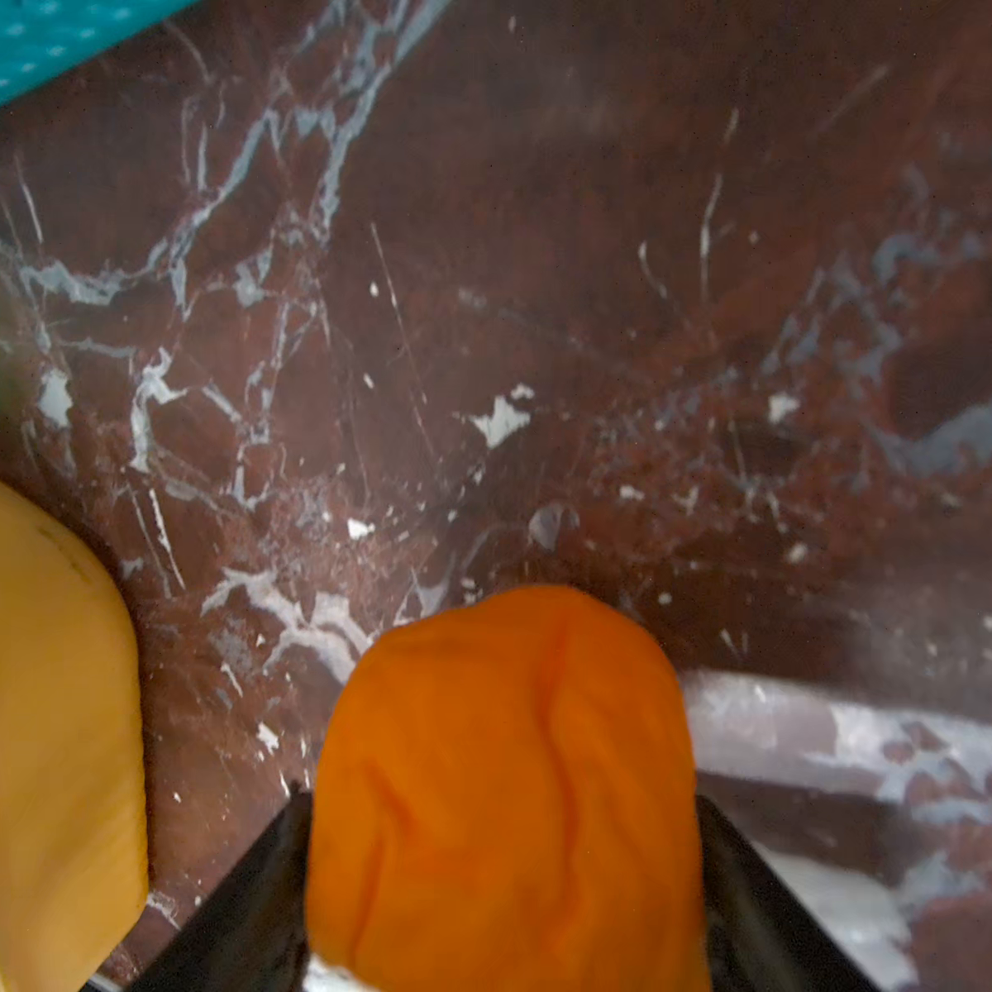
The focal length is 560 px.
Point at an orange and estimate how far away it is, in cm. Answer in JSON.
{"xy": [505, 838], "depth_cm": 6.9}
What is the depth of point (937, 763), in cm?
10.2
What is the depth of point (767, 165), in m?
0.084
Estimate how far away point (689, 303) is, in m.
0.095
